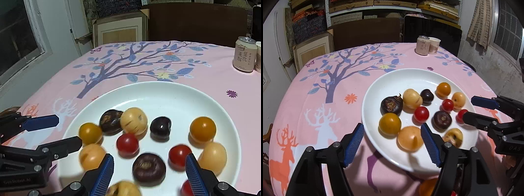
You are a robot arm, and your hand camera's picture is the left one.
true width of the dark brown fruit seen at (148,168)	4.1 centimetres
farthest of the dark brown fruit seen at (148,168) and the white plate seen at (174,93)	the white plate
